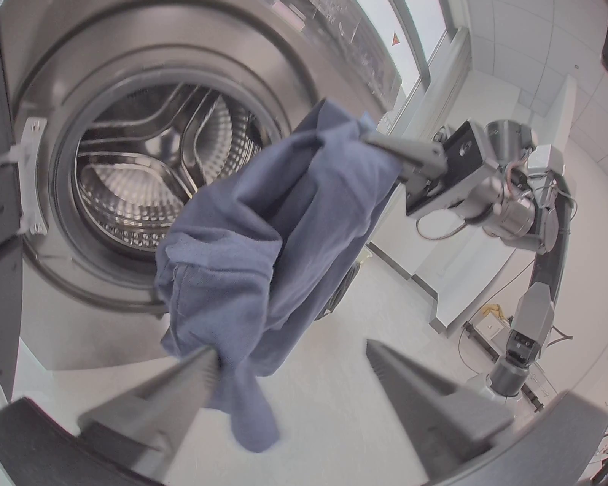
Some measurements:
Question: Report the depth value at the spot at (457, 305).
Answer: approx. 1.442 m

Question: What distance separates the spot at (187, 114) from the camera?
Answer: approx. 0.359 m

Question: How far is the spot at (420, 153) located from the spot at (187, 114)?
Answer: approx. 0.479 m

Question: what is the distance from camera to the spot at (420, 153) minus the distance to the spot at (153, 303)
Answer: approx. -0.144 m

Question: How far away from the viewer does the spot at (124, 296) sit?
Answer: approx. 0.237 m

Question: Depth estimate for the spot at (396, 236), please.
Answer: approx. 2.395 m

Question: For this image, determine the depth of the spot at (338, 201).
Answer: approx. 0.119 m

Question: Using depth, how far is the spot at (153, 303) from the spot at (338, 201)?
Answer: approx. 0.357 m

